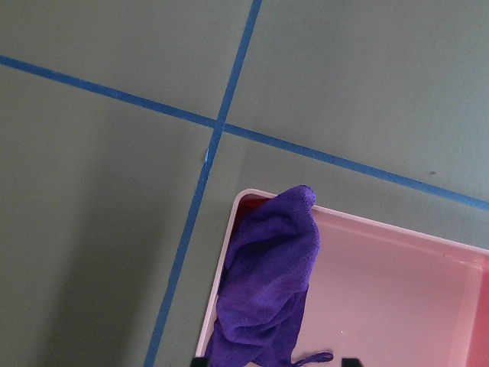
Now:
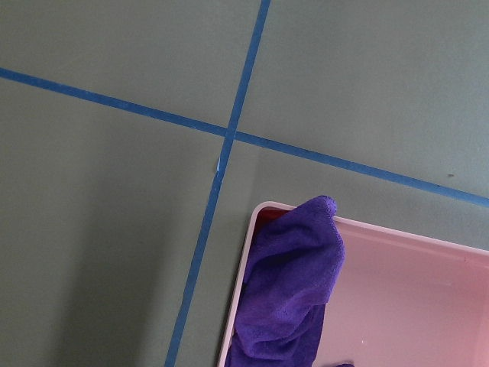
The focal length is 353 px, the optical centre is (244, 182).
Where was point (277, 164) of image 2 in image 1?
[264, 157]
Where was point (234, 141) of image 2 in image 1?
[223, 132]
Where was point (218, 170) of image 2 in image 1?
[206, 160]
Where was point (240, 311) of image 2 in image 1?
[221, 296]
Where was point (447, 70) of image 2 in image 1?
[432, 71]
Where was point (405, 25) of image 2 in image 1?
[393, 26]
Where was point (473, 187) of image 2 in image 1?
[454, 185]
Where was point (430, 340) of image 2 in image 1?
[407, 332]
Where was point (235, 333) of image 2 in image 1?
[217, 318]
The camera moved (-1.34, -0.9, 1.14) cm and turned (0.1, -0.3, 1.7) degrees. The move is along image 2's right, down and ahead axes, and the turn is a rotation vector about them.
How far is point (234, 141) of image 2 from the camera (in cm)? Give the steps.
Match in image 1: (223, 132)
Lens distortion: small
Corrected for the turn = (223, 132) rotated by (-0.1, 0.3, -1.7) degrees = (223, 133)
Disparity in x = 223 - 234 = -11 px
Pixels from centre = 223 - 244 = -21 px
Depth = (focal length · move right - pixels from centre · move ahead) / disparity = (353 · (-1.34) - (-21) · 1.14) / (-11) = (-473.02 - (-23.94)) / (-11) = -449.08 / (-11) = 40.8 cm
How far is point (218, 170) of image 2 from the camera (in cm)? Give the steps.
Match in image 1: (206, 160)
Lens distortion: small
Corrected for the turn = (206, 160) rotated by (-0.1, 0.3, -1.7) degrees = (207, 162)
Disparity in x = 207 - 218 = -11 px
Pixels from centre = 207 - 244 = -37 px
Depth = (focal length · move right - pixels from centre · move ahead) / disparity = (353 · (-1.34) - (-37) · 1.14) / (-11) = (-473.02 - (-42.18)) / (-11) = -430.84 / (-11) = 39.2 cm
